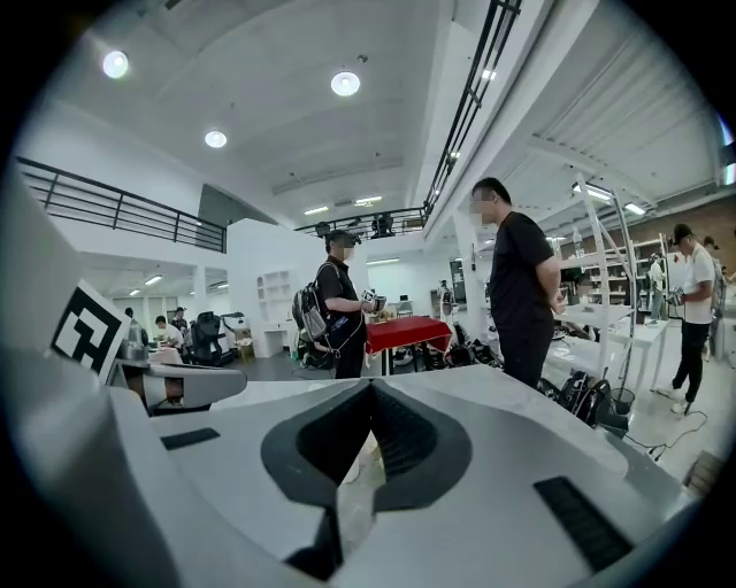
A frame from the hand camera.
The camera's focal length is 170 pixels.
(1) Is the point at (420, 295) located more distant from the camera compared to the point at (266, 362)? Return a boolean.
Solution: true
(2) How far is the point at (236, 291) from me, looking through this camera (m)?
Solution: 3.92 meters
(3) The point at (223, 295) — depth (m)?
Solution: 5.63 meters
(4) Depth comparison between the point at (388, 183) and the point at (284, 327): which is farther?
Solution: the point at (388, 183)
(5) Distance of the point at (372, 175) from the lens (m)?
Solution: 6.16 meters
